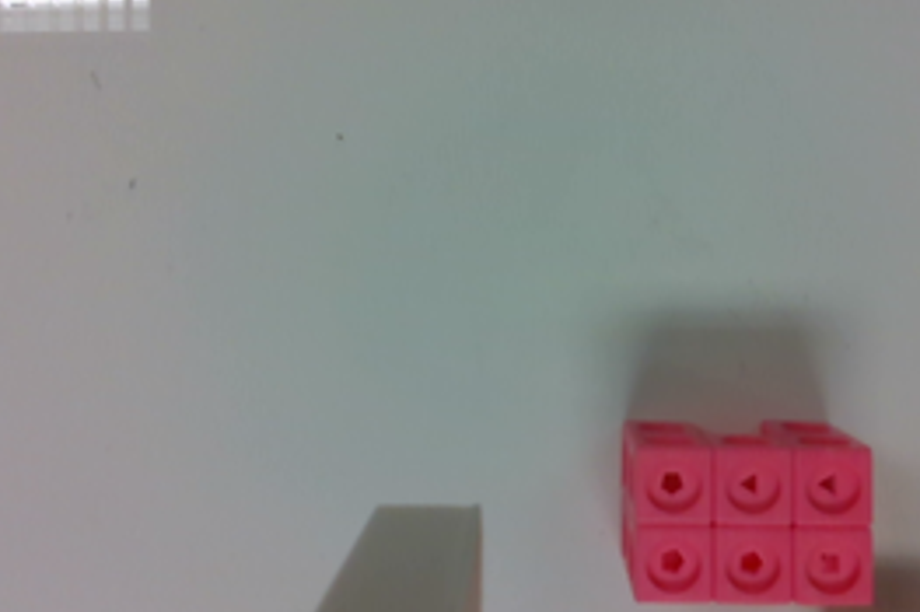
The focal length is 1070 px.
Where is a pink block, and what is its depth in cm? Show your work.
Pixel: (834, 557)
Edge pixels: (795, 566), (872, 566)
Size in pixels = 872 − 795 = 77 px
Real size ≈ 1.9 cm
Depth = focal length × real size ÷ size in pixels = 1070 × 1.9 ÷ 77 = 26.4 cm
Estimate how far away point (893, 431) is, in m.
0.30
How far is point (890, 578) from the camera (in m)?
0.31
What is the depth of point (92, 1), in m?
0.30
